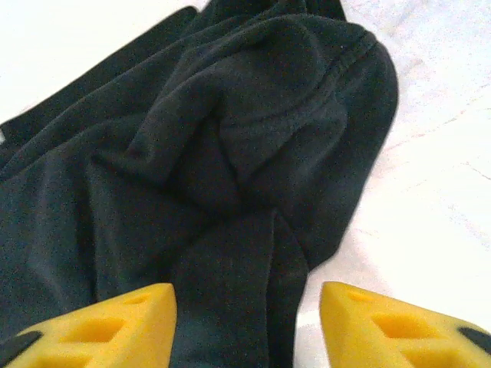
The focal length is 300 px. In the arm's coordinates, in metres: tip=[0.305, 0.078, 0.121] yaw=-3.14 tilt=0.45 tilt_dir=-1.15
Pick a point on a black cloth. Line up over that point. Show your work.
Black cloth: at (202, 164)
Where the gripper would land: (266, 254)
Error right in the picture ~ -0.032 m
Error up in the picture ~ 0.042 m
Picture right, in the arm's axes = (cos(yaw), sin(yaw)) = (cos(-3.14), sin(-3.14)) = (-1.000, -0.002)
Picture up, in the arm's axes = (-sin(yaw), cos(yaw)) = (0.002, -1.000)
Move = error right * picture right + error up * picture up = -0.032 * (-1.000, -0.002) + 0.042 * (0.002, -1.000) = (0.032, -0.042) m
New position = tip + move = (0.305, 0.078) + (0.032, -0.042) = (0.337, 0.036) m
Length of the move = sqrt(0.032**2 + (-0.042)**2) = 0.053 m
Lined up before the move (within 0.02 m)? 0.053 >= 0.02, so no
